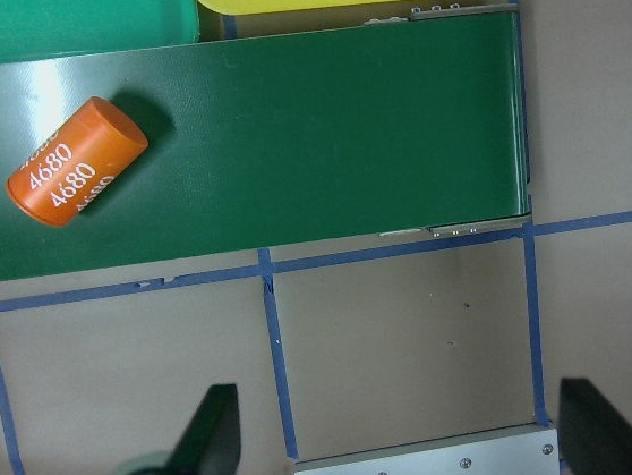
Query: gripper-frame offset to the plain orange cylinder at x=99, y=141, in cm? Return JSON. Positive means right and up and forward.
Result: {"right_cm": -17.9, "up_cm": 7.7, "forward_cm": 19.0}
